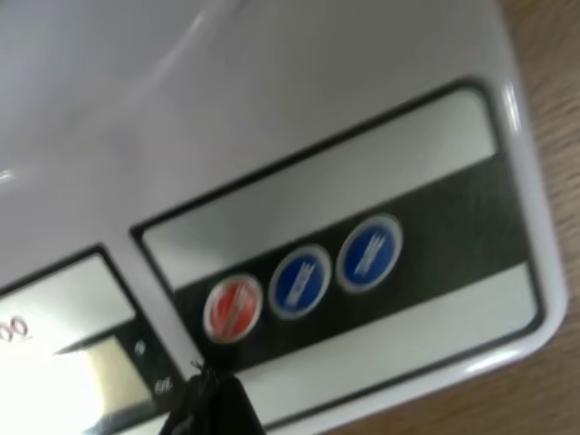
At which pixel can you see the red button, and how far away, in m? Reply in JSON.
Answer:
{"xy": [233, 308], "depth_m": 0.095}

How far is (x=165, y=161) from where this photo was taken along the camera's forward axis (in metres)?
0.084

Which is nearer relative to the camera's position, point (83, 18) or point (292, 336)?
point (83, 18)

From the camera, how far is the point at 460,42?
0.279 ft

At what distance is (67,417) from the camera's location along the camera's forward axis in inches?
3.90

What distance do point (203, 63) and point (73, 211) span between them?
3.6 cm

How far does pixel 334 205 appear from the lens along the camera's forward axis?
91 mm

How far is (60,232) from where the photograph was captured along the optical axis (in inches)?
3.35

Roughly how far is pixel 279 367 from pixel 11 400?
0.059 m

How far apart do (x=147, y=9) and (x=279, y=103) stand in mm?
26

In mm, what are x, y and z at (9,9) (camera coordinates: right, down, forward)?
(-46, -34, 74)

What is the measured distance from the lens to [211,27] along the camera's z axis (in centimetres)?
7.9

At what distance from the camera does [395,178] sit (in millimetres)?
91

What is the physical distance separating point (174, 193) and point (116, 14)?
3.1 centimetres

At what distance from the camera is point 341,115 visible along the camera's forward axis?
8.6 cm

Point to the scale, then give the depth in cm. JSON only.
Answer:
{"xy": [371, 98], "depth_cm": 8.6}

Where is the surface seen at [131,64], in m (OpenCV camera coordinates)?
(-0.027, -0.026, 0.079)

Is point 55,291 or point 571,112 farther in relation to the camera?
point 571,112

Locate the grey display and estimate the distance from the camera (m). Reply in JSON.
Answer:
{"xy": [31, 395], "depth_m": 0.096}
